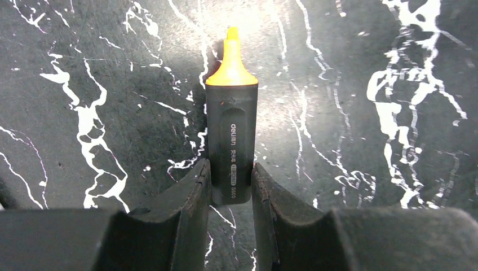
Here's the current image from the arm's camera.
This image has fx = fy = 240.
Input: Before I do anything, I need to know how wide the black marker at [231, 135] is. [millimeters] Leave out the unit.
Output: 26
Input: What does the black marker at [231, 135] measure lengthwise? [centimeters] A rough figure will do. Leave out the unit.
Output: 10
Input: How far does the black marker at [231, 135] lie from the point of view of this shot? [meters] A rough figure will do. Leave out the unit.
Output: 0.13
